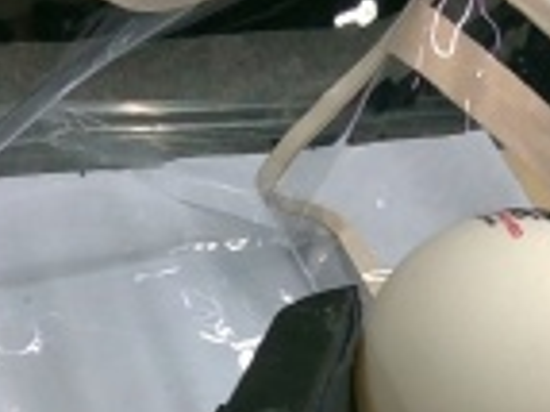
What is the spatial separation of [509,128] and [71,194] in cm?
21.3

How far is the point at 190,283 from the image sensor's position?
0.412 meters

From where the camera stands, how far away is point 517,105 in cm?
34.0

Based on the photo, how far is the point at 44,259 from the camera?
15.93 inches

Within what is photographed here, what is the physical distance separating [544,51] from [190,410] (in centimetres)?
20.9

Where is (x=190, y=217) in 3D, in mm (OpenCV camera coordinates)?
(-39, 7, 434)

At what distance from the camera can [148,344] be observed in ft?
1.264

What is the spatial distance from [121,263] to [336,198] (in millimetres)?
120

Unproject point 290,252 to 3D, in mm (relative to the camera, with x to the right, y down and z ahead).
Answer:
(9, 24, 434)

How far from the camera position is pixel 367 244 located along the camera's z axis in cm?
44.6

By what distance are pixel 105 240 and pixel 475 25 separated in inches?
7.77

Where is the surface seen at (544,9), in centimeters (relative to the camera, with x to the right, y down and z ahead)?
(10.4, -7.7, 32.1)

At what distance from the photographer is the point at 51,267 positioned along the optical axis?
0.403 metres

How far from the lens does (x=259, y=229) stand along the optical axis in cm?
43.3

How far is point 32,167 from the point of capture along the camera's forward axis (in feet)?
1.443

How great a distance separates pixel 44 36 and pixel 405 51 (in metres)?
0.147

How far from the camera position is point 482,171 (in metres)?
0.503
